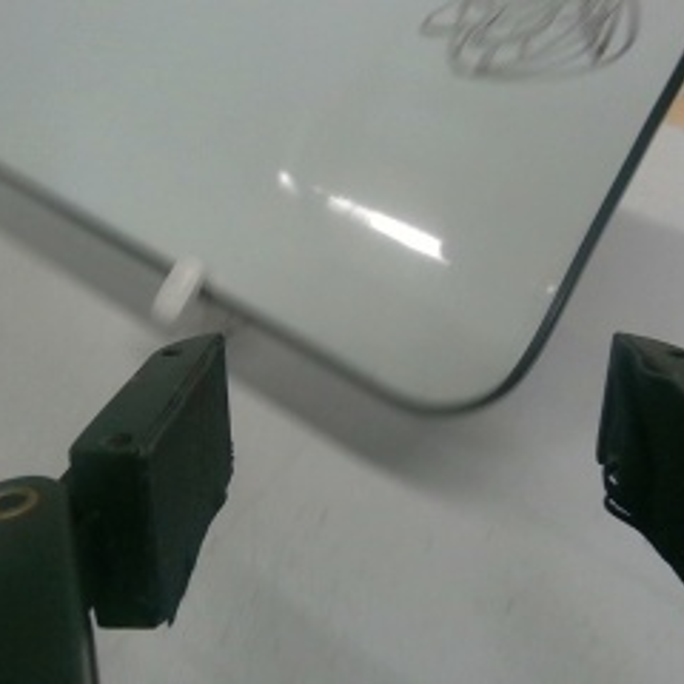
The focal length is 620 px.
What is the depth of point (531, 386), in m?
0.235
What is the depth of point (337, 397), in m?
0.226
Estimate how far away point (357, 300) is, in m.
0.197
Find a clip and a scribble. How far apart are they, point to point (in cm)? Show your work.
Clip: pixel (175, 294), depth ≈ 21.0 cm
Scribble: pixel (534, 32), depth ≈ 19.2 cm
Offset across the image ≈ 14.2 cm
Depth offset = 21.0 − 19.2 = 1.8 cm
Distance = √(offset across the image² + depth offset²) = √(14.2² + 1.8²) = 14.3 cm
